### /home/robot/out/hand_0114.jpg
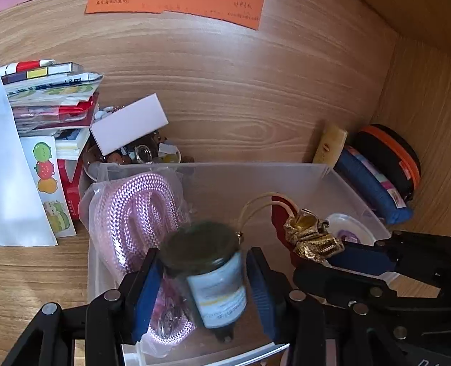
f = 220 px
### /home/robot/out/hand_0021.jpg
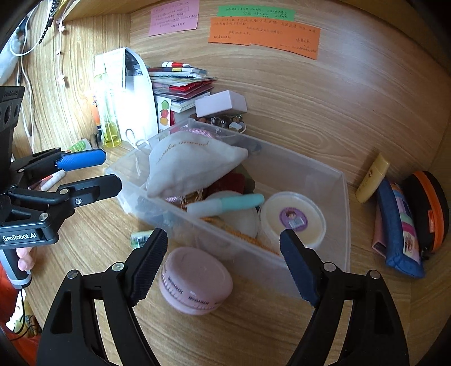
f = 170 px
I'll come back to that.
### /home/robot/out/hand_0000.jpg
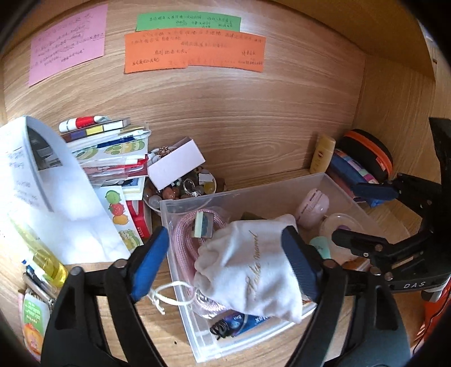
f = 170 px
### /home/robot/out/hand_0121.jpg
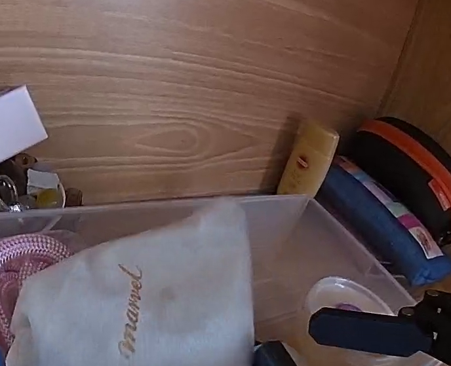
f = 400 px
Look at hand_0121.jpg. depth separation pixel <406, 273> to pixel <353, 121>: 14 cm
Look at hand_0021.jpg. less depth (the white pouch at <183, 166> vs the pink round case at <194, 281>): The pink round case
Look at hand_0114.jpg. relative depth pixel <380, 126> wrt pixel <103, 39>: 16 cm
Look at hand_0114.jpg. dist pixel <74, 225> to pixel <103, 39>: 21 cm
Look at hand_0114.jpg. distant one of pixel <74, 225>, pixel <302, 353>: Pixel <74, 225>
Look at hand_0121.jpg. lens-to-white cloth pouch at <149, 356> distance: 11 cm
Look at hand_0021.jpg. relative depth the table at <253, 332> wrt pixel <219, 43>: -13 cm
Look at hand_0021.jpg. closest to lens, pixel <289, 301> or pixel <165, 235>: Pixel <165, 235>
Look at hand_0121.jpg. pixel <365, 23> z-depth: 42 cm
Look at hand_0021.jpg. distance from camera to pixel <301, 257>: 8 cm
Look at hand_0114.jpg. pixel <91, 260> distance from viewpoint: 10 cm
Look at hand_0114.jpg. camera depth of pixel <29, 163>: 13 cm
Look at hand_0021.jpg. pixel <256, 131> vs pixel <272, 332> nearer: Pixel <272, 332>
